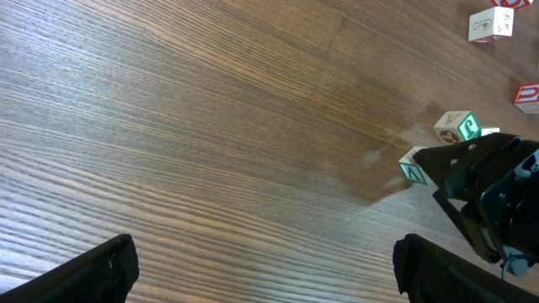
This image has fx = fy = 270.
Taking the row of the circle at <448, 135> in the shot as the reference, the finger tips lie below it.
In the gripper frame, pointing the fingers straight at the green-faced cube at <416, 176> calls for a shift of 16.4 cm to the right and 8.6 cm down.
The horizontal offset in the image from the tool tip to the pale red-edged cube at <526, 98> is 33.9 cm to the right.
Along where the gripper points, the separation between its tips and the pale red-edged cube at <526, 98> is 28.2 cm.
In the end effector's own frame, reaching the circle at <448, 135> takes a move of 21.0 cm to the right, 5.0 cm down and 22.4 cm forward.
